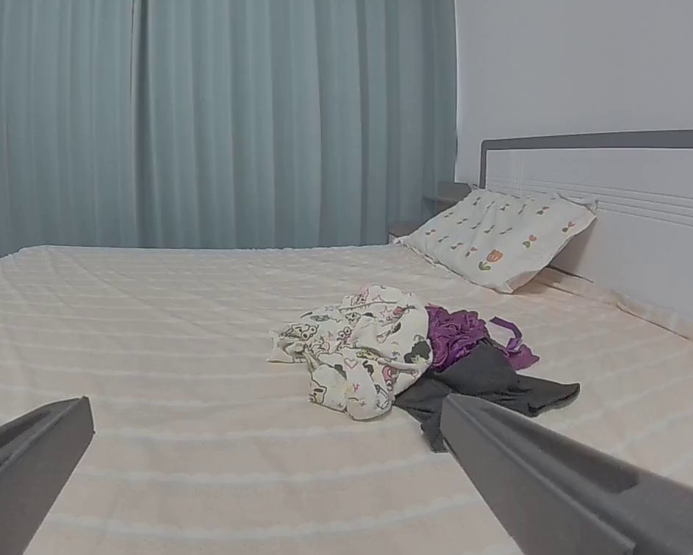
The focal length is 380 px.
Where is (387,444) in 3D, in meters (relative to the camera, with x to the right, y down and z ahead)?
(0.059, 0.224, 0.511)

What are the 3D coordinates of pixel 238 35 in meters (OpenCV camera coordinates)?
(-0.482, -1.150, 1.542)

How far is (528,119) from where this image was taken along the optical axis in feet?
4.425

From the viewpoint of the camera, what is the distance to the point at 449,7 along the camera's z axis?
1700mm

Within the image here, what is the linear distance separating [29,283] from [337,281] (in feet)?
3.166

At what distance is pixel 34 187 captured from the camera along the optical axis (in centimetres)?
153.1

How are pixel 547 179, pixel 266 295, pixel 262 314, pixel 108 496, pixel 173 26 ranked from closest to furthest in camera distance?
pixel 108 496
pixel 262 314
pixel 266 295
pixel 547 179
pixel 173 26

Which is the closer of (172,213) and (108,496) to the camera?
(108,496)

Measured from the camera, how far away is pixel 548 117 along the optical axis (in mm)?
1241

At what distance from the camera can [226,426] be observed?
20.14 inches

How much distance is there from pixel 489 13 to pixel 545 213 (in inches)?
39.14

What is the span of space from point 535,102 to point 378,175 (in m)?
0.842

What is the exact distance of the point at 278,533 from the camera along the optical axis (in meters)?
0.362

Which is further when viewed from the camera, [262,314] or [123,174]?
[123,174]

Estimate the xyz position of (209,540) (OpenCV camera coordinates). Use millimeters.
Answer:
(-123, 270, 336)

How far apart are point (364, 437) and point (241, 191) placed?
58.60 inches

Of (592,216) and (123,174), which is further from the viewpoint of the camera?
(123,174)

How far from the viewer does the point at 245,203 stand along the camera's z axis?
70.22 inches

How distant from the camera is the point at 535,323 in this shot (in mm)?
891

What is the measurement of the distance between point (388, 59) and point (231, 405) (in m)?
1.788

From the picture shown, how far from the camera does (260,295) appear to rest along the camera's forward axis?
103.2 cm

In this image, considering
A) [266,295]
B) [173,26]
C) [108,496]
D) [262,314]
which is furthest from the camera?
[173,26]

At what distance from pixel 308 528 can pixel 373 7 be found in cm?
204.5
